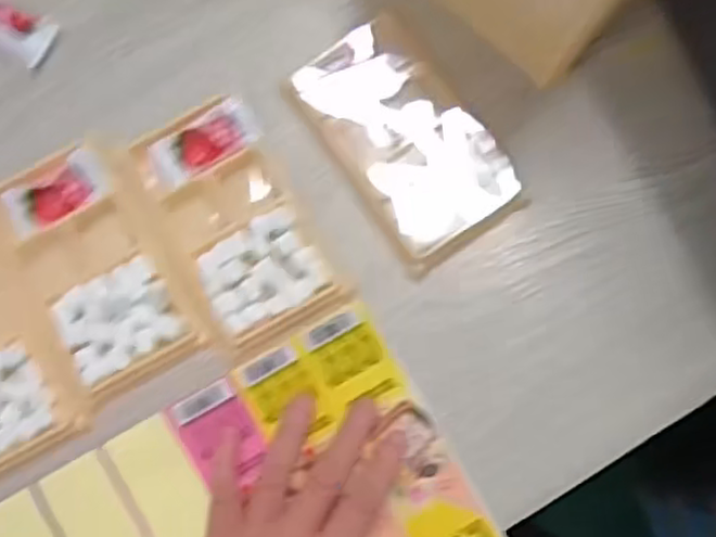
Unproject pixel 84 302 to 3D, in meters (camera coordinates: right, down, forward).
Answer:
(-0.148, 0.019, 0.397)

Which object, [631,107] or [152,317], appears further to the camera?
[631,107]

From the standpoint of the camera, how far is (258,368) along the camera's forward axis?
39.9cm

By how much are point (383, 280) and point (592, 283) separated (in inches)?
4.54

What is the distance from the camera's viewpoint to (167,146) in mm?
420

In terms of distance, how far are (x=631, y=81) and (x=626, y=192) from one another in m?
0.063

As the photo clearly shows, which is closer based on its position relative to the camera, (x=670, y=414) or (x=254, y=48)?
(x=670, y=414)

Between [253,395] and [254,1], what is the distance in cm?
23.1

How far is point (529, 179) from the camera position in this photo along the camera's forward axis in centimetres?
43.6

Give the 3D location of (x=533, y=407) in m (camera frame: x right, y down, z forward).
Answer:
(0.095, 0.077, 0.405)

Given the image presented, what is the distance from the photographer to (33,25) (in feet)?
1.455

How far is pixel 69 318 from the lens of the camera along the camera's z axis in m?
0.395

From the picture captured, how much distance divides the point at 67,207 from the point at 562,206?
273 mm

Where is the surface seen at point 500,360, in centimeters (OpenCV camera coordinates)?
(7.8, 5.2, 41.2)

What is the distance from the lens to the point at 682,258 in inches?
16.89

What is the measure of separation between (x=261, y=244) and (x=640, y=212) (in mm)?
212

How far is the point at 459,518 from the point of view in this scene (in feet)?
1.257

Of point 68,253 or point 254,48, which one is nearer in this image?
point 68,253

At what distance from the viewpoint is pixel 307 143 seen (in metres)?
0.429

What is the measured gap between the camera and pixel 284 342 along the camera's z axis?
1.324 feet

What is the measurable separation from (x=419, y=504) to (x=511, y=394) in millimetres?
79
